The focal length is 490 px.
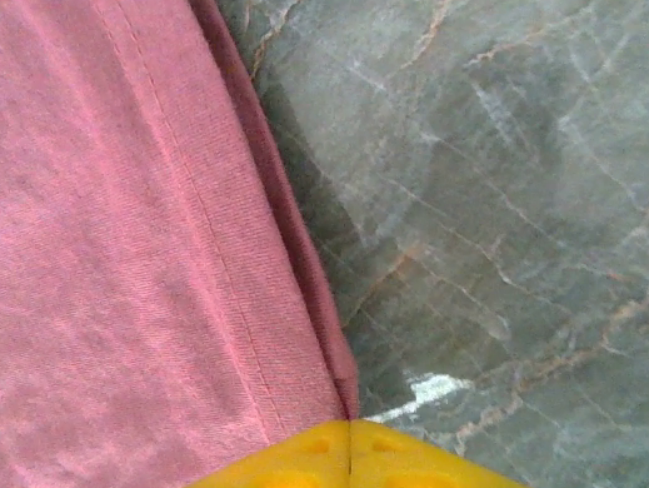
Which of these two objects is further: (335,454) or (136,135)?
(136,135)

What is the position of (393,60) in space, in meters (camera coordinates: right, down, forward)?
(0.013, -0.035, 0.093)

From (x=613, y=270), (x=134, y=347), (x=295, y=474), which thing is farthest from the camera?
(x=134, y=347)

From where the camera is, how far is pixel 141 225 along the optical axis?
11.1cm

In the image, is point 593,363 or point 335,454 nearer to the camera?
point 335,454

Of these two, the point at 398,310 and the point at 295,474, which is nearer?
the point at 295,474

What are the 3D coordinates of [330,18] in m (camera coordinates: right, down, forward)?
(0.001, -0.043, 0.094)

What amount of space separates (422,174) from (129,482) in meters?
0.116

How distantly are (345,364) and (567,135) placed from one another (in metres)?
0.061

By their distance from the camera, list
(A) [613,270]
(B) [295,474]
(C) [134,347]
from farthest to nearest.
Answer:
1. (C) [134,347]
2. (A) [613,270]
3. (B) [295,474]

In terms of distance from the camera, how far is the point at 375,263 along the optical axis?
10.4 cm

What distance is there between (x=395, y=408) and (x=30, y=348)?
3.91 inches

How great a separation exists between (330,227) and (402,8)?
0.145 feet

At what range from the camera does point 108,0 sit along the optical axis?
0.100 metres

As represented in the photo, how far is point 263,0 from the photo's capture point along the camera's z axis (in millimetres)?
97

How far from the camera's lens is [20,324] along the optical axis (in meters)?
0.134

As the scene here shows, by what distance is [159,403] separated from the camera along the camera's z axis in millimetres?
125

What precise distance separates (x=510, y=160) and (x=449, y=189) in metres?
0.013

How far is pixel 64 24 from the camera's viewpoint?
0.104 m

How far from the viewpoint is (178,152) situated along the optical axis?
0.330ft

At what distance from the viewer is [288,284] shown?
0.099 m

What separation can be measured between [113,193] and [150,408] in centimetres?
5.6

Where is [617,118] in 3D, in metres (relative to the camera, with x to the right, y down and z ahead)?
(0.052, -0.022, 0.084)
